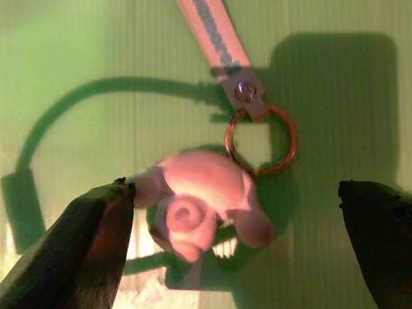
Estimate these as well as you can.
| distance camera to the pink charm @ (198, 204) (centimeters) | 9.8 |
| distance camera to the spot at (314, 249) (centimeters) | 11.5 |
| distance camera to the spot at (144, 215) (centimeters) | 11.5 |
| distance camera to the spot at (125, 140) (centimeters) | 12.4 |
| distance camera to the spot at (316, 272) (centimeters) | 11.5 |
| distance camera to the spot at (358, 246) (centimeters) | 9.2 |
